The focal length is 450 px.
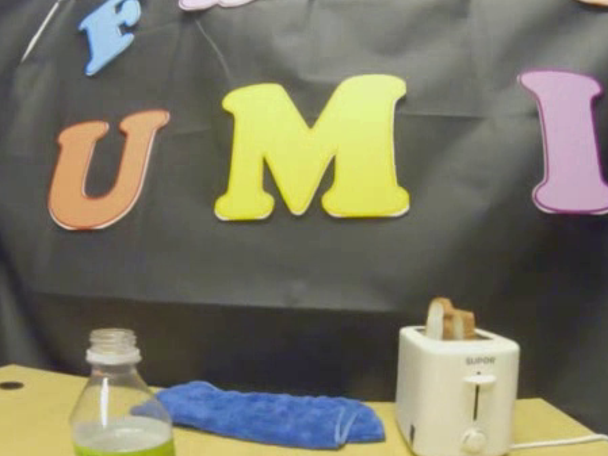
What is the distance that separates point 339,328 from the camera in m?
0.685

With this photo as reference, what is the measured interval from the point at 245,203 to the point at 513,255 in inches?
18.69

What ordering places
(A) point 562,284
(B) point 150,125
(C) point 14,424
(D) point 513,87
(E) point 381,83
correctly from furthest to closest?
1. (B) point 150,125
2. (E) point 381,83
3. (D) point 513,87
4. (A) point 562,284
5. (C) point 14,424

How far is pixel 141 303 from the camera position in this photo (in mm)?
787

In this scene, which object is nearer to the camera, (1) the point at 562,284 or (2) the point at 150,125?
(1) the point at 562,284

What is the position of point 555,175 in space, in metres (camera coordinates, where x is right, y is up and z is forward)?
(0.392, 0.110, 0.600)

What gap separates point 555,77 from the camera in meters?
0.632

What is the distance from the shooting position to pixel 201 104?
88.9 cm

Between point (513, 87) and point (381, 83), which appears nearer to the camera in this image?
point (513, 87)

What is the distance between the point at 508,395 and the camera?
402mm

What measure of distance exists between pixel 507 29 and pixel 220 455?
963mm

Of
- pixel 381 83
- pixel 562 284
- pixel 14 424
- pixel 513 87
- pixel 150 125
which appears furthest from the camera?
pixel 150 125

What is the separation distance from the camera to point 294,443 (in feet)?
1.616

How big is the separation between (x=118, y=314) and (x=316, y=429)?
49.6 centimetres

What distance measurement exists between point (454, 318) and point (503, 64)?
55.2 cm

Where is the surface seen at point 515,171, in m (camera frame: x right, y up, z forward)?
(0.336, 0.115, 0.637)

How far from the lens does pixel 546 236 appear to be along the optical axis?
0.605 m

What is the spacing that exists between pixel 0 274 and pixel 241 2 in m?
0.988

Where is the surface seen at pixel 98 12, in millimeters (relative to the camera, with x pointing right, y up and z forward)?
(-683, 832, 1142)

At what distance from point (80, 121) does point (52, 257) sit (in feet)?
1.324

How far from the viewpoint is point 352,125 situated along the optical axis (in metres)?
0.768

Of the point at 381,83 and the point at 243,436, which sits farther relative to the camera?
the point at 381,83

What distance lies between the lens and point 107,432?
7.22 inches
